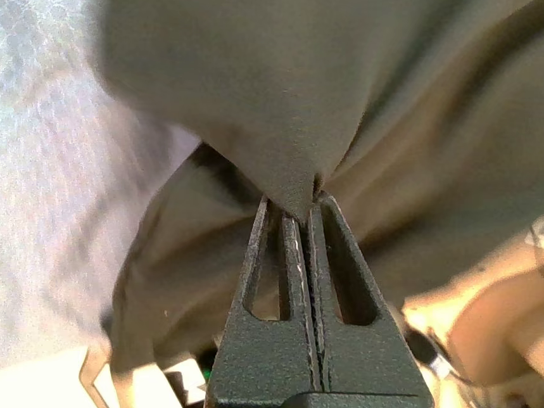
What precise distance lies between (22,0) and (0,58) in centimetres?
2.8

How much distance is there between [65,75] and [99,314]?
14.6 centimetres

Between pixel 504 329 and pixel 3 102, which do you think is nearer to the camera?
pixel 3 102

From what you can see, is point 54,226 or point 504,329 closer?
point 54,226

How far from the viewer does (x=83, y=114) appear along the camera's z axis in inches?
8.04

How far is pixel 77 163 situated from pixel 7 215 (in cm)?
4.6

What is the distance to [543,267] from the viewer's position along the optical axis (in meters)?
1.16

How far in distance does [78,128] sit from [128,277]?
0.09 m

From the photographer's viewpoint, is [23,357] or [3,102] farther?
[23,357]

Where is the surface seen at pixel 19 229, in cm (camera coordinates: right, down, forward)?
(-13.4, 1.4, 21.5)

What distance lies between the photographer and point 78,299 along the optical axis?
9.63 inches

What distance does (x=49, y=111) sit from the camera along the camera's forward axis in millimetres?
200

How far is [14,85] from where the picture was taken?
194mm

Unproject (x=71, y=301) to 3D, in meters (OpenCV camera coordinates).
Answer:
(-0.121, 0.059, 0.244)

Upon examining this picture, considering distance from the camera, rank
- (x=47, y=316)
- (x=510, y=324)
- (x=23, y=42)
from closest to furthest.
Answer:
(x=23, y=42), (x=47, y=316), (x=510, y=324)

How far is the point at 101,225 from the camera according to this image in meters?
0.23

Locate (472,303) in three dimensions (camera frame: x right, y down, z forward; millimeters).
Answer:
(547, 272, 1130)

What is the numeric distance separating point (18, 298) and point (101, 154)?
0.10 metres

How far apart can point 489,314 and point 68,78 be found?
1.24 meters

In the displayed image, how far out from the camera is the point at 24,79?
0.638 feet

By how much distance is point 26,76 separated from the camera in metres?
0.19

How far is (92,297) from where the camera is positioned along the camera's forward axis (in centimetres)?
24.8

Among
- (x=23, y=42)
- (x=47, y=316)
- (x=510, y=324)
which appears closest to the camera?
(x=23, y=42)
